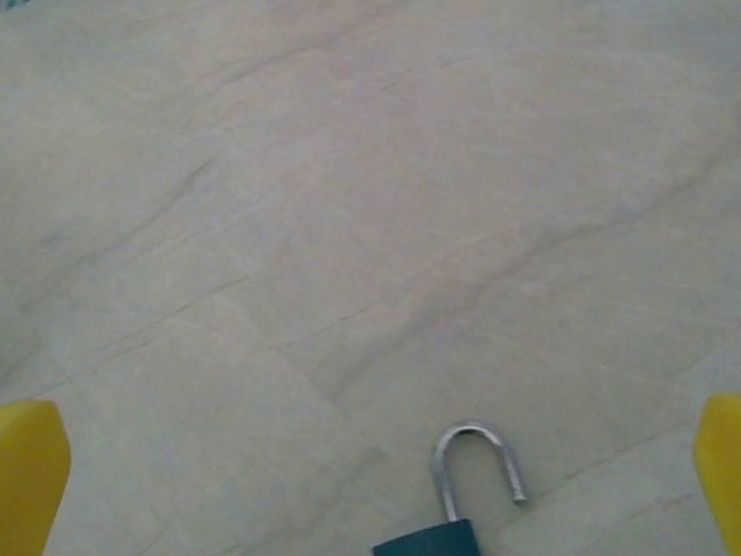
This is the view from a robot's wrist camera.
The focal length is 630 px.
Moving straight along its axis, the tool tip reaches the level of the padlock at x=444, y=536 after 3 cm.
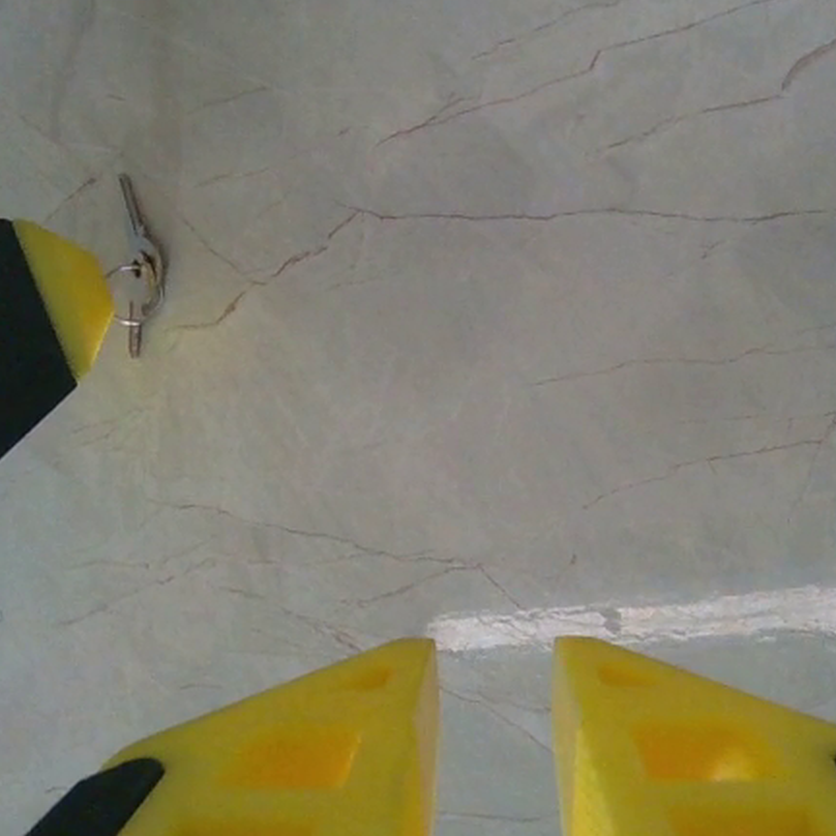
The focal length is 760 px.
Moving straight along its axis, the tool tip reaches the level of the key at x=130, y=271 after 13 cm.
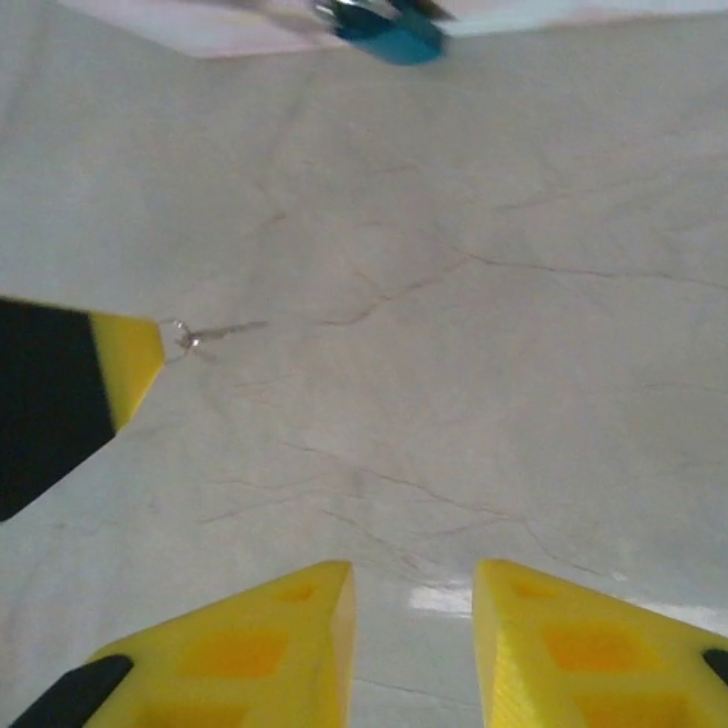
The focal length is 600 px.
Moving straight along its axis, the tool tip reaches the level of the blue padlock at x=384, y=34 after 11 cm.
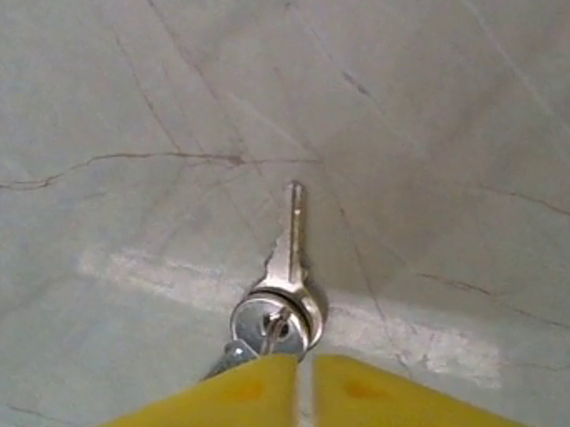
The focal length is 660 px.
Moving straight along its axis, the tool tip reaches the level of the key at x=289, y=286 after 2 cm.
